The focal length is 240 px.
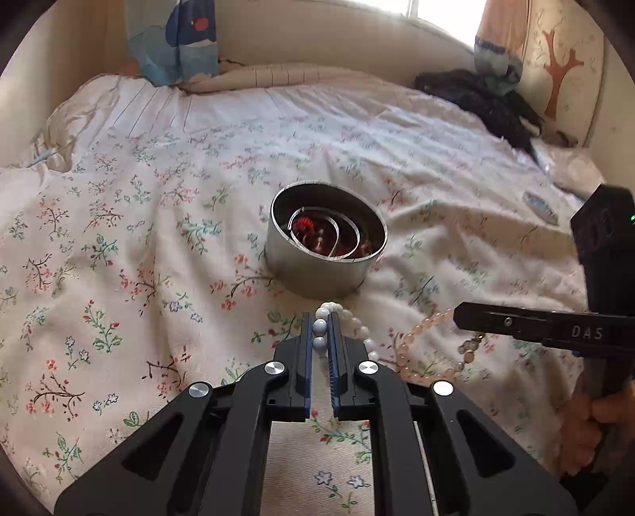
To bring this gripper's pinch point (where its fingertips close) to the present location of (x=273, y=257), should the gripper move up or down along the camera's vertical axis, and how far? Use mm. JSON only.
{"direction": "up", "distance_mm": 36}

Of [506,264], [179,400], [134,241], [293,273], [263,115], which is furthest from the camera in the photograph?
[263,115]

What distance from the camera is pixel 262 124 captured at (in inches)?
17.40

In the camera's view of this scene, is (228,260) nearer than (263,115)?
Yes

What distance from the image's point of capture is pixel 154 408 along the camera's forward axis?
0.347 ft

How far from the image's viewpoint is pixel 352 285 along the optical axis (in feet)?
0.65

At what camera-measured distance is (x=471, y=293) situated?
20.8 centimetres

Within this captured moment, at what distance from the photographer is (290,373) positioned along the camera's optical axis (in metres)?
0.08

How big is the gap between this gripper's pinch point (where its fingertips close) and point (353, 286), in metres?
0.08

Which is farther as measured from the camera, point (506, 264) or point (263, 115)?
point (263, 115)

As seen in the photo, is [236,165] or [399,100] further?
[399,100]

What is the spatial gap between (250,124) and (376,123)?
0.988 feet

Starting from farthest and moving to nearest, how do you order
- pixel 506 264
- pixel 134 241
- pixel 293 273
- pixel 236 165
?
pixel 236 165 > pixel 506 264 > pixel 134 241 > pixel 293 273

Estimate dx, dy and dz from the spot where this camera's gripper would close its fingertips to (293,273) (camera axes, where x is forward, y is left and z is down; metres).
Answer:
(0.054, 0.016, -0.024)

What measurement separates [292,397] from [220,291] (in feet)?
0.41

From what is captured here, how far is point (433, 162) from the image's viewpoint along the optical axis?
36.6 centimetres

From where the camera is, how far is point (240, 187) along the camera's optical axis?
0.26 meters

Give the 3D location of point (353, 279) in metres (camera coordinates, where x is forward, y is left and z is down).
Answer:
(0.190, -0.030, 0.016)

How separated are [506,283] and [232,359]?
286mm

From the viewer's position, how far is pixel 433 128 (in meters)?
0.55

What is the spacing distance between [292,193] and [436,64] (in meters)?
1.30

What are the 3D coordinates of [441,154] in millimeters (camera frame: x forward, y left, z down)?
(403, -247, -204)

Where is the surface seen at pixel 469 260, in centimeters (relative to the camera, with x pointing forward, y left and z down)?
(23.2, -17.0, 0.2)

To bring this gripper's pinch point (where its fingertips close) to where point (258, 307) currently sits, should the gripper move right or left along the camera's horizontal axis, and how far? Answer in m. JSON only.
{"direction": "left", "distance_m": 0.041}

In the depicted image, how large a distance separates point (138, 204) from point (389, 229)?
31.2 centimetres

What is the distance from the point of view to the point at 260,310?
0.557 feet

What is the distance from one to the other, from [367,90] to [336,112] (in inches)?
9.07
